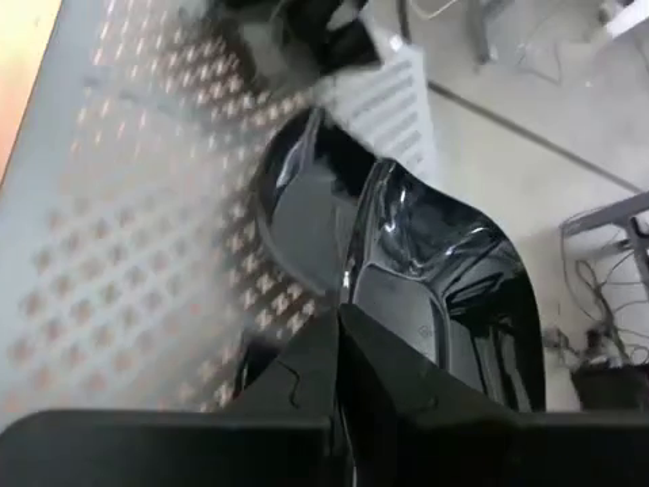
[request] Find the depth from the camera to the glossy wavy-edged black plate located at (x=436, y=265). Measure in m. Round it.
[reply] 0.14 meters
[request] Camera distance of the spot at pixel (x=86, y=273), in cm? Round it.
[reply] 16 centimeters
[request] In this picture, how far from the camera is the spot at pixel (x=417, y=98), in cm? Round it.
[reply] 32 centimeters
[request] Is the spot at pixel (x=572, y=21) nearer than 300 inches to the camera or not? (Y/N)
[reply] Y
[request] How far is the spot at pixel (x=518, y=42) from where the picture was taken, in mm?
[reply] 3079 millimeters
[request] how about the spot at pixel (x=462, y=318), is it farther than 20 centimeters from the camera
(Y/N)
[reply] N
